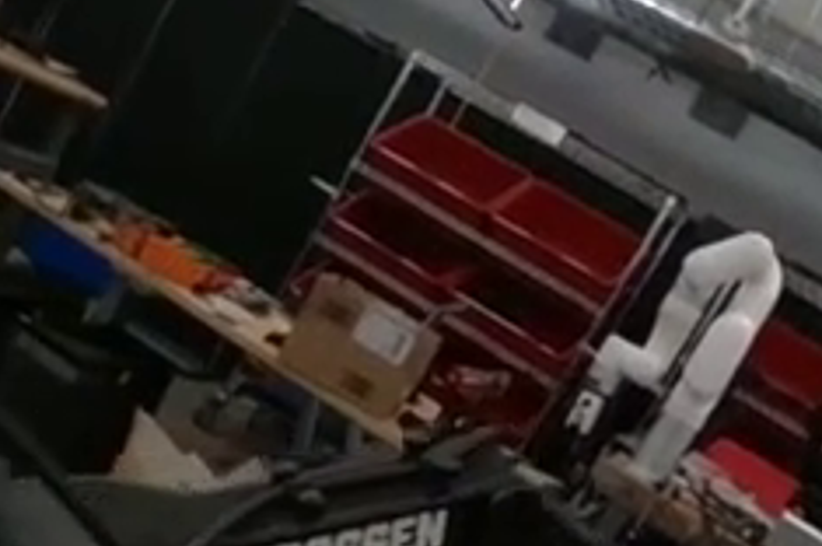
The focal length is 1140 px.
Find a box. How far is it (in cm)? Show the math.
Position in the image: (358, 344)
Endpoints: (298, 314), (419, 383)
Size in pixels = √((419 - 298)² + (383 - 314)²) = 139 px
Physical size ≈ 36.0 cm
Distance = focal length × physical size / size in pixels = 1140 × 36.0 / 139 = 295.3 cm
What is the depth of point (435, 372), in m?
3.227
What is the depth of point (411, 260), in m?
4.389
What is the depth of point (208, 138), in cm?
461.0
